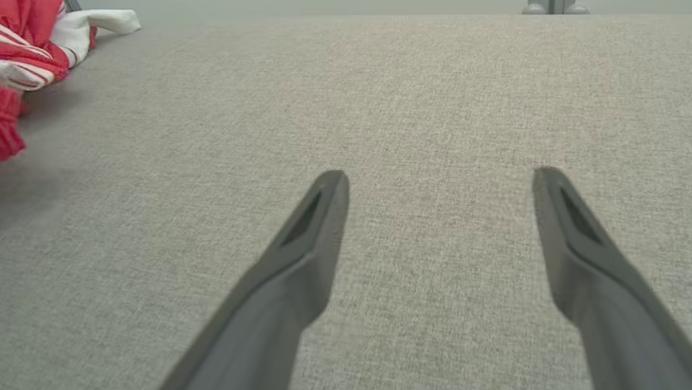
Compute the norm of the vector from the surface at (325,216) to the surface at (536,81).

About 24.6 centimetres.

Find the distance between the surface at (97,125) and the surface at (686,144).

It comes to 38.6 centimetres.

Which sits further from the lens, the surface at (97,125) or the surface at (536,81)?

Farther: the surface at (97,125)

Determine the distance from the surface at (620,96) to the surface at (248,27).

36.2 centimetres or so.

